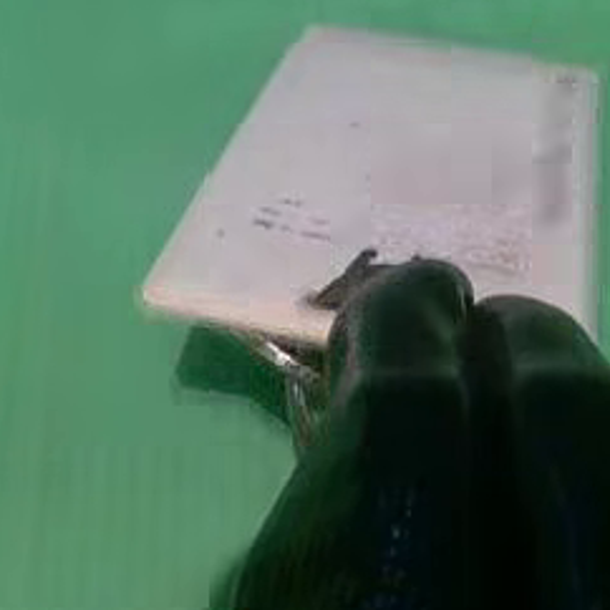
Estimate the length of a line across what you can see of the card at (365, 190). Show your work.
Physical span ≈ 5.6 cm
Endpoints: (199, 189), (597, 193)
Apparent span = √((597 − 199)² + (193 − 189)²) = 398 px
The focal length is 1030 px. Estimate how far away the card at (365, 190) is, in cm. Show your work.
Depth = focal length × physical span / apparent span = 1030 × 5.6 / 398 = 14.5 cm
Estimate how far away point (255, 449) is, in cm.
14.9
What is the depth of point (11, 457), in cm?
14.8
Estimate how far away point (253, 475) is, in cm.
14.7
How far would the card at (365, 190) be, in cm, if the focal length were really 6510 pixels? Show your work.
Depth = focal length × physical span / apparent span = 6510 × 5.6 / 398 = 91.6 cm
